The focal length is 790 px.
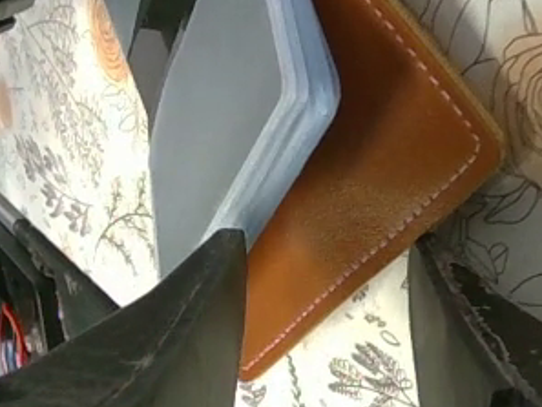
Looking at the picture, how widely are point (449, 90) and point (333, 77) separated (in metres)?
0.019

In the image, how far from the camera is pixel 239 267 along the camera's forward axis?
0.440ft

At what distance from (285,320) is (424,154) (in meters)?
0.059

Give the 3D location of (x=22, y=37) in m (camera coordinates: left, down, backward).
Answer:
(0.113, -0.077, -0.367)

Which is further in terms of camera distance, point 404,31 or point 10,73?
point 10,73

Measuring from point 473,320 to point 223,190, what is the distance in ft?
0.218

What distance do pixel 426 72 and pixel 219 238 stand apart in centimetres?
4.6

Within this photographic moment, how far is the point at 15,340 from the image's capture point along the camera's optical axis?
1.515ft

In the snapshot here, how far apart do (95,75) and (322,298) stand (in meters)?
0.163

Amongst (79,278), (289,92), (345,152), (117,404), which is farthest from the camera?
(79,278)

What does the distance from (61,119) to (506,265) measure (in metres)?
0.248

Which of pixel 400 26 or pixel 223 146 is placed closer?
pixel 400 26

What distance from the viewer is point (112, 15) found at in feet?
0.724

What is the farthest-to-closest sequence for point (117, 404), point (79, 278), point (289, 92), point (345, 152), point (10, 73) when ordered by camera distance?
1. point (10, 73)
2. point (79, 278)
3. point (345, 152)
4. point (289, 92)
5. point (117, 404)

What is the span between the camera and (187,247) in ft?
0.562

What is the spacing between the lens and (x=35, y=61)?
0.355 metres

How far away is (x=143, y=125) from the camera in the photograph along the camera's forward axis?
0.867 feet

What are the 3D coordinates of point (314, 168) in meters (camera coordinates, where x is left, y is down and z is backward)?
(-0.009, -0.007, -0.156)

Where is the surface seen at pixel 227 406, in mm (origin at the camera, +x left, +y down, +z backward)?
(6, 31, -125)

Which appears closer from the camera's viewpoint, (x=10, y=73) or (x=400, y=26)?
(x=400, y=26)

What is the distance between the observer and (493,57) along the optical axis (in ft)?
0.417

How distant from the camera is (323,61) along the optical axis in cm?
12.7

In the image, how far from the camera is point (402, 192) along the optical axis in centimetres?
13.9
